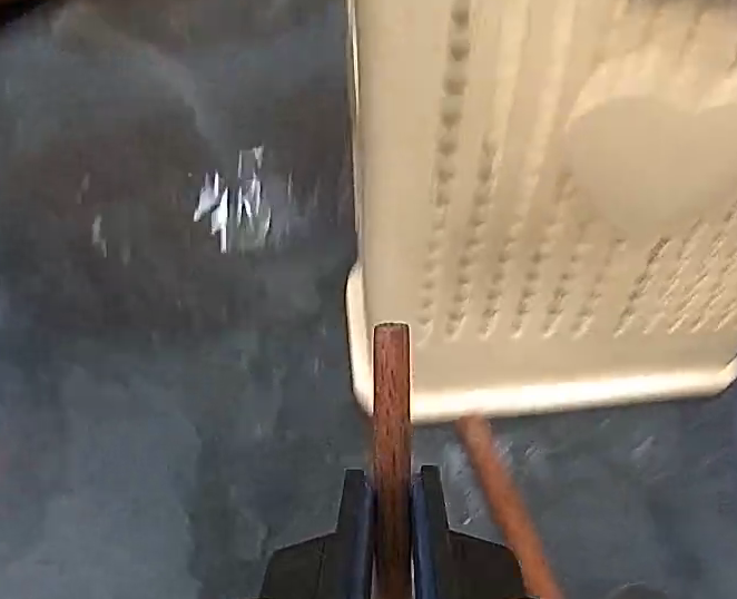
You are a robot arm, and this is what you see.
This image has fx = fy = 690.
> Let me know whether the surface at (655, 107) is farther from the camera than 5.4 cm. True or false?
true
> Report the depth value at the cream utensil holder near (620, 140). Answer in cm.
12.8
